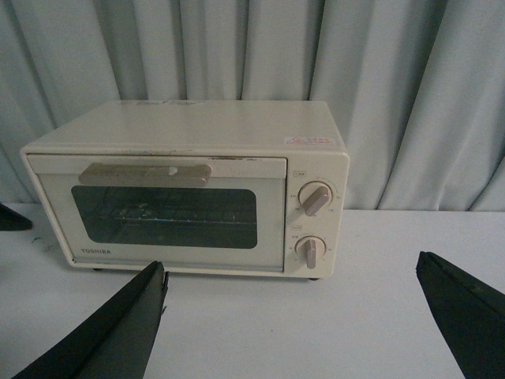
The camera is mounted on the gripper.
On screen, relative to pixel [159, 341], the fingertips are higher.
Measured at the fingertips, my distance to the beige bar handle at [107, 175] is 27.1cm.
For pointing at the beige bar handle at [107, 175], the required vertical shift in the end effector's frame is down.
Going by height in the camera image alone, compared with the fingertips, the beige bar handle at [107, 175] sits higher.
